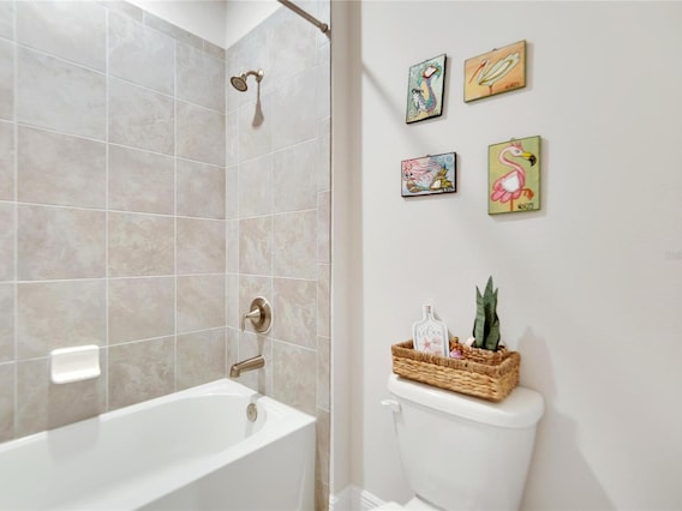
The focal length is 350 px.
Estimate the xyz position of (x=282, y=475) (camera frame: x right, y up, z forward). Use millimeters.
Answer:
(-219, -817, 1279)

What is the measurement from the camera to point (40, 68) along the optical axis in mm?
1266

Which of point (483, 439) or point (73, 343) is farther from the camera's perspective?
point (73, 343)

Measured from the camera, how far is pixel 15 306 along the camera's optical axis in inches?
48.0

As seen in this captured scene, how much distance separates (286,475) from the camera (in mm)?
1293

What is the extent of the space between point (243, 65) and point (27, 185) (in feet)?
3.68

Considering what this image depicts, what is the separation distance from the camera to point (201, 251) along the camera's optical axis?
1.76 m

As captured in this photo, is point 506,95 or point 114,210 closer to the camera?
point 506,95

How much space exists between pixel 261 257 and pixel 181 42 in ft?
3.72

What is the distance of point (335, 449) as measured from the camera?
1360 millimetres

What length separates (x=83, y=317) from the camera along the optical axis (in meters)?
1.38

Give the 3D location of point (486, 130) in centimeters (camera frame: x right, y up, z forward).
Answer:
(44, 38, 107)

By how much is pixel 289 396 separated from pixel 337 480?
0.38 metres

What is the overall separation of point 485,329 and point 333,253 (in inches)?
23.8

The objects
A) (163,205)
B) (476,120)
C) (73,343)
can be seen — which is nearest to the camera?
(476,120)

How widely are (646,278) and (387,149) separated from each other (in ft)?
2.74

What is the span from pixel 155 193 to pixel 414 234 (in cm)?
120

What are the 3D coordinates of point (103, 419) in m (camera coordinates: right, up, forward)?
(-0.99, -0.68, 1.40)

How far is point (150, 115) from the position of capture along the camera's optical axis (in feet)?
5.14

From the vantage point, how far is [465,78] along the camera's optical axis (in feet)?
3.64

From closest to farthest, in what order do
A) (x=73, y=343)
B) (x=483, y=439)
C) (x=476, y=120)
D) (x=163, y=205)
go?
(x=483, y=439) < (x=476, y=120) < (x=73, y=343) < (x=163, y=205)

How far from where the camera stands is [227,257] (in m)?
1.86

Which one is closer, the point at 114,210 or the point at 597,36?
the point at 597,36
